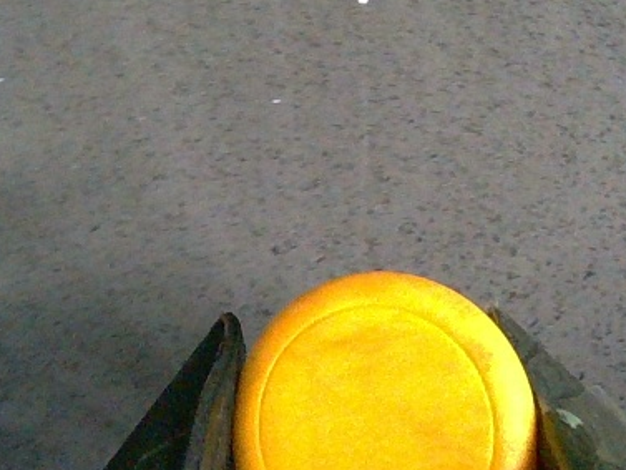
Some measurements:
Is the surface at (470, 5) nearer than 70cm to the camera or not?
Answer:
yes
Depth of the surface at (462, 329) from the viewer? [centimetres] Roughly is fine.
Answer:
around 8cm
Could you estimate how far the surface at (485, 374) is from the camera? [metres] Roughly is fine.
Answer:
around 0.08m
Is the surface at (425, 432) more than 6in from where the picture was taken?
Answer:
no
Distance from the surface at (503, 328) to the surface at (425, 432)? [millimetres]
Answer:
around 20mm
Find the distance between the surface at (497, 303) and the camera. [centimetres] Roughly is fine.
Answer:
around 25cm
